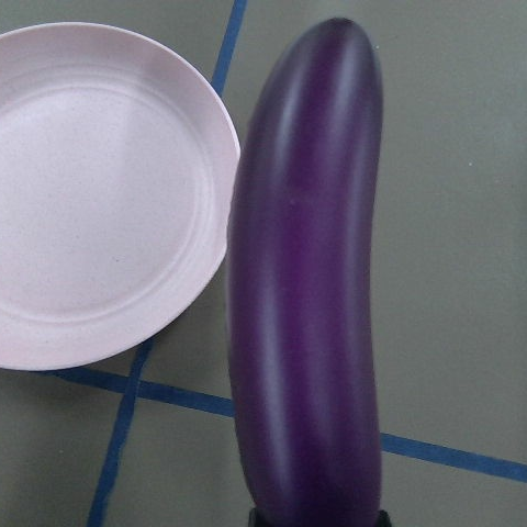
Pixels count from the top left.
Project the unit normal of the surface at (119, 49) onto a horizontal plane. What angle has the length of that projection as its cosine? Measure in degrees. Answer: 33 degrees
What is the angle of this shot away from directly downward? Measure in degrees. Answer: 17 degrees
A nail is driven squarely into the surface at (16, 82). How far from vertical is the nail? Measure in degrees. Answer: 53 degrees
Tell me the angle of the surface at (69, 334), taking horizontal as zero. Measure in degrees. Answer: 24 degrees
